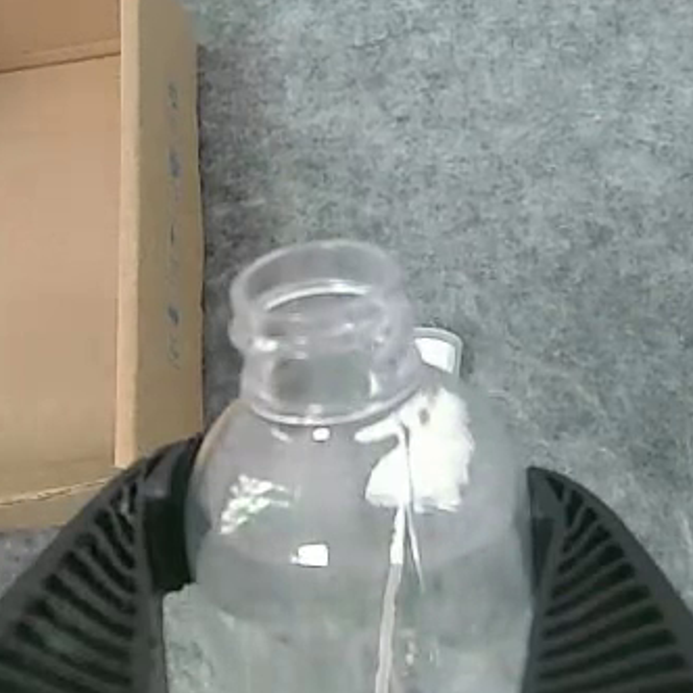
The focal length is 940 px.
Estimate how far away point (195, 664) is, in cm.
25.3
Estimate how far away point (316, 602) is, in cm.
11.9
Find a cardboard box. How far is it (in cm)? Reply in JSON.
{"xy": [26, 357], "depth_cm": 29.1}
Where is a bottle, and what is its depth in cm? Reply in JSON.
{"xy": [360, 504], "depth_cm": 11.7}
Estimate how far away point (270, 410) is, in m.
0.12
